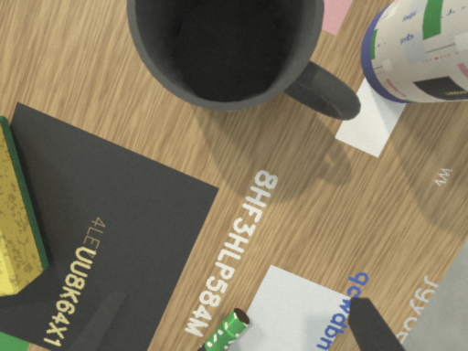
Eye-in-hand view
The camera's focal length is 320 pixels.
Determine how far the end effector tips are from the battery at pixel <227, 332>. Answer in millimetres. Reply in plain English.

The distance from the fingertips to the battery at pixel <227, 332> is 122 millimetres.

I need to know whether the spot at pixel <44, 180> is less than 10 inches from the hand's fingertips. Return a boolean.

true

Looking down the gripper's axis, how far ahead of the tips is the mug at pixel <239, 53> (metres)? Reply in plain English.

Projected onto the approach axis, the distance from the fingertips to the mug at pixel <239, 53> comes to 0.108 metres.

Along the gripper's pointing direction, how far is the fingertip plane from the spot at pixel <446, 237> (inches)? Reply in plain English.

The along-axis distance from the fingertips to the spot at pixel <446, 237> works out to 4.2 inches.

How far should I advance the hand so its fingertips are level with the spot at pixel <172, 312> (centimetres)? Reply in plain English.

To be level with the spot at pixel <172, 312>, the gripper must still advance 10.0 centimetres.

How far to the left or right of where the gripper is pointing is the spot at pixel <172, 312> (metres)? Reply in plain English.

The left-right offset of the spot at pixel <172, 312> with respect to the end effector is 0.048 metres to the left.

